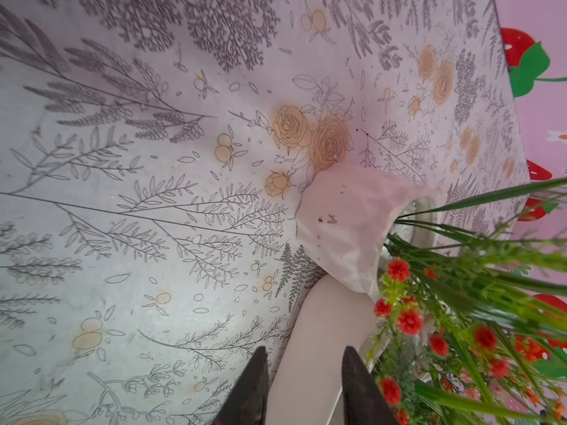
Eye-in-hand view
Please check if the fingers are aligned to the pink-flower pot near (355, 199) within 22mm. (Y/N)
N

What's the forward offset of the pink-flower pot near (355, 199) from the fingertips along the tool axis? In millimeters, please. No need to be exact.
85mm

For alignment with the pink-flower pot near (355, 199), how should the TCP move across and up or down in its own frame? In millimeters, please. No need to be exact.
31mm to the right; 28mm up

